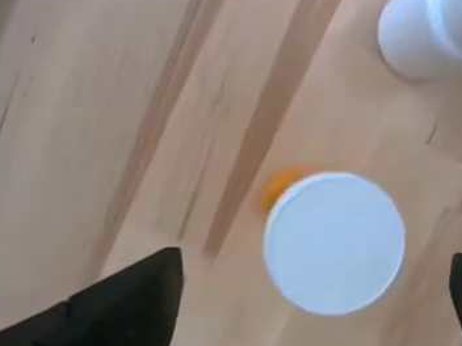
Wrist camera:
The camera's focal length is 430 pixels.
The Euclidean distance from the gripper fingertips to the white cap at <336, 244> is 0.021 metres.
